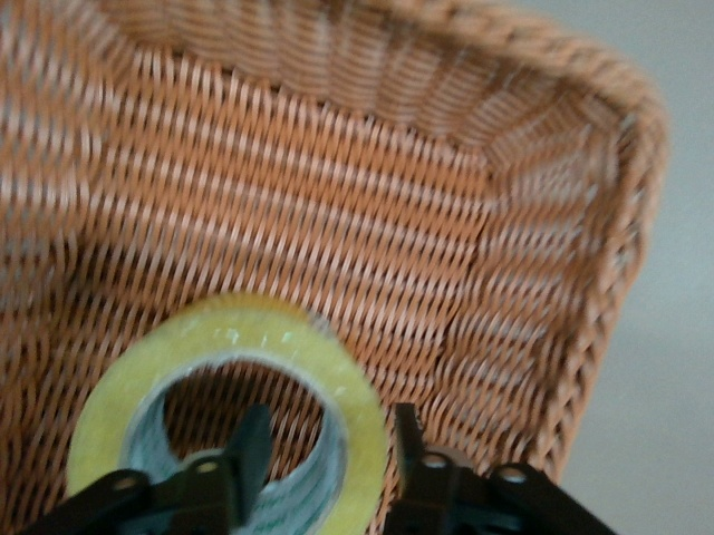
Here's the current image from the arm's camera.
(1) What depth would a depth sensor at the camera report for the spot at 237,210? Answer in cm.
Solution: 18.0
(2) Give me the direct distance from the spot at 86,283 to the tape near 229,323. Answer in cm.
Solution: 7.7
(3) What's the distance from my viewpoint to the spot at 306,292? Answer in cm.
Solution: 18.9
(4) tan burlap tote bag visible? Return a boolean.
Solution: False
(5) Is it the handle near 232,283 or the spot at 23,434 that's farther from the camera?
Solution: Not visible.
